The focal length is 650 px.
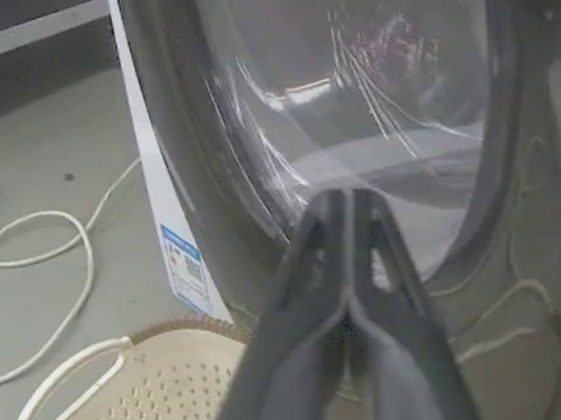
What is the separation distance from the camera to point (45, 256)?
92.1cm

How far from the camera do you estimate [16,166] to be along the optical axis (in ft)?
3.70

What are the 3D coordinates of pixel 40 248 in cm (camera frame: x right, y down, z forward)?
(-33.7, 5.3, 93.7)

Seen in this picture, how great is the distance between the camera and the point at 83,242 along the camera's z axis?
3.095ft

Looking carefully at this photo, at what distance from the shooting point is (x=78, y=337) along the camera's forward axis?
0.79 m

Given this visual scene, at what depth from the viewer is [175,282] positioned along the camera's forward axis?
2.514ft

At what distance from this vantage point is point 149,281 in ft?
2.82

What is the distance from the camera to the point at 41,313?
0.83m

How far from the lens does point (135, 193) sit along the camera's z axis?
40.61 inches

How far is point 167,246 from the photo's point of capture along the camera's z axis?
2.403 feet
